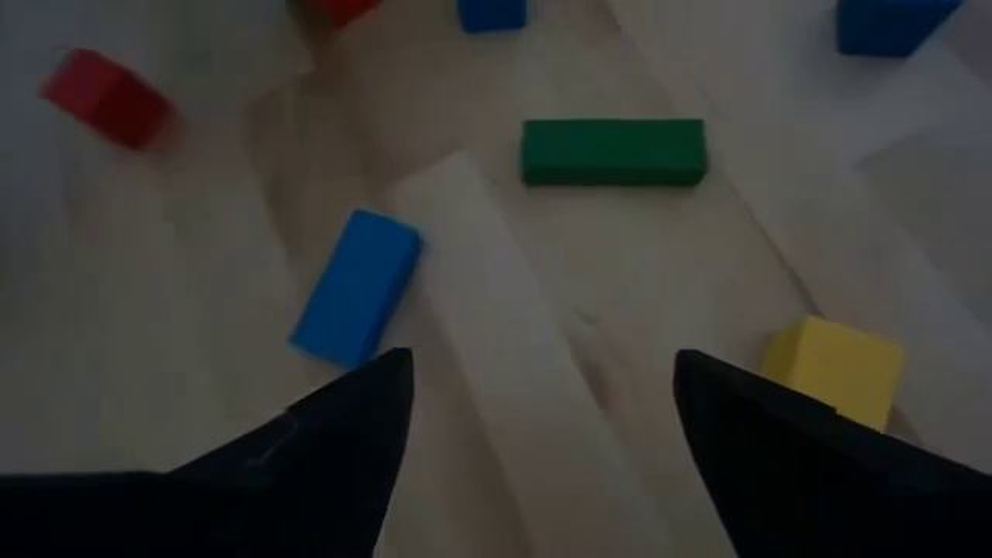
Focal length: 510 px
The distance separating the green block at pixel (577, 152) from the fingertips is 12.4 centimeters.
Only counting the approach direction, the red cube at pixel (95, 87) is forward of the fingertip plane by 14.8 centimeters.
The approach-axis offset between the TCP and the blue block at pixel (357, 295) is 9.3 centimeters.
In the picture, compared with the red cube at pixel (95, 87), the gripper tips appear lower.
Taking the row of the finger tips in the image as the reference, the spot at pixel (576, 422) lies below it.
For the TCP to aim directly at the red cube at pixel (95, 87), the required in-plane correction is 19.5 centimeters to the left and 5.8 centimeters up.
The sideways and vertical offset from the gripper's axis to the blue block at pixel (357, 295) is 6.8 centimeters to the left and 2.1 centimeters down.
